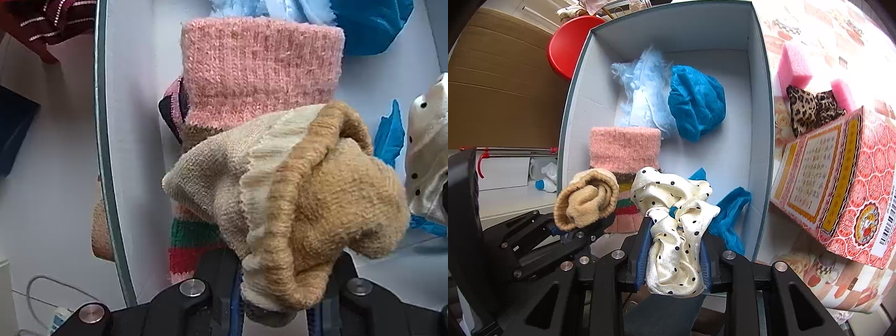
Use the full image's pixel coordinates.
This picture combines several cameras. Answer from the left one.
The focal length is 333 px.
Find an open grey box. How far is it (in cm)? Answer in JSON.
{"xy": [109, 53], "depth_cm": 10.9}
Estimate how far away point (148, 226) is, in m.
0.133
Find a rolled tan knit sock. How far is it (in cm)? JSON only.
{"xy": [298, 199], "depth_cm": 7.5}
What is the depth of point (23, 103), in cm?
68.1
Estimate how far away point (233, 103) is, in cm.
13.2
